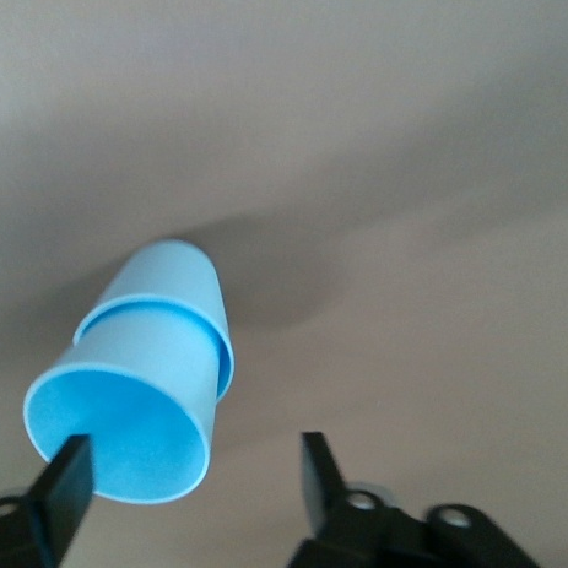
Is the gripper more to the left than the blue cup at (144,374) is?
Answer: No
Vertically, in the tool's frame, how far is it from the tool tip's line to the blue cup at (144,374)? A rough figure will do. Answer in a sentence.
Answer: Looking through the wrist camera, the vertical separation between the gripper's forward line and the blue cup at (144,374) is 1in up.
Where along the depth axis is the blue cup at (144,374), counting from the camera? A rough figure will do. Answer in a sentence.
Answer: The distance from the camera to the blue cup at (144,374) is 6in.
